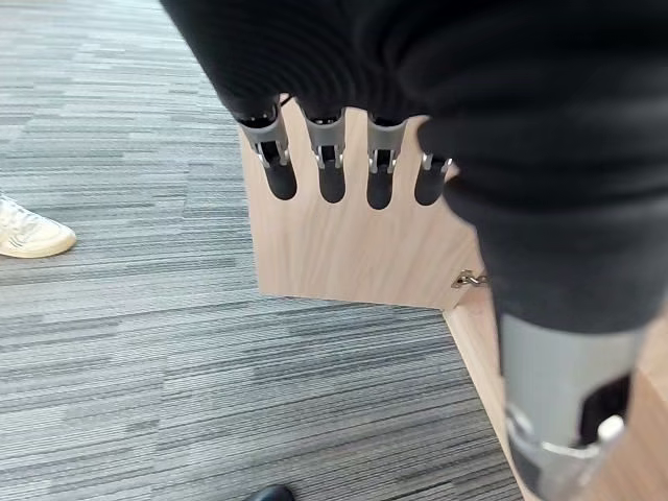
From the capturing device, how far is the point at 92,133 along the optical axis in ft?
3.047

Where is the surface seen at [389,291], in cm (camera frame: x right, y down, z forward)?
(9.4, 4.3, 62.9)

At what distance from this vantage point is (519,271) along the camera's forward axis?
0.063 metres

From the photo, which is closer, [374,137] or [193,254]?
[374,137]

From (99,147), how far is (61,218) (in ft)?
0.890

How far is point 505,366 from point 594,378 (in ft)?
0.058

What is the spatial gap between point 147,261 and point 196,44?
737 mm

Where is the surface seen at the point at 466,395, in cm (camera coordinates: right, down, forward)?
(22.9, 23.2, 60.3)

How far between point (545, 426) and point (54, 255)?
879mm

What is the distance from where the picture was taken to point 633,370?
0.070 m

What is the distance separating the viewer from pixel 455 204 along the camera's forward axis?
6.7 cm

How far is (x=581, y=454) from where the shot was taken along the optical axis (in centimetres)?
8.2

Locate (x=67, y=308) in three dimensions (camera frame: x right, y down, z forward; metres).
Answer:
(-0.511, 0.073, 0.611)

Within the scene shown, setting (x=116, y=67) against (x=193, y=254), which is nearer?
(x=193, y=254)

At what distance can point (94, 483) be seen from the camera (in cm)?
46.5

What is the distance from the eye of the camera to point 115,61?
3.925 ft

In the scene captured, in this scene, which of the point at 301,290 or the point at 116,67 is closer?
the point at 301,290

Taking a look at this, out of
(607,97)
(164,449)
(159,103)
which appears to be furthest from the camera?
(159,103)

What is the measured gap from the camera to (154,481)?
1.556ft

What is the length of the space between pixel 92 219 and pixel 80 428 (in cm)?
46.5

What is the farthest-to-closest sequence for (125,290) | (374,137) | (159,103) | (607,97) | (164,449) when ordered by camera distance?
(159,103) → (125,290) → (164,449) → (374,137) → (607,97)

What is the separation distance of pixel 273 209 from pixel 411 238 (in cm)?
20.8

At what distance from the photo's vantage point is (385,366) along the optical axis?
2.018 feet
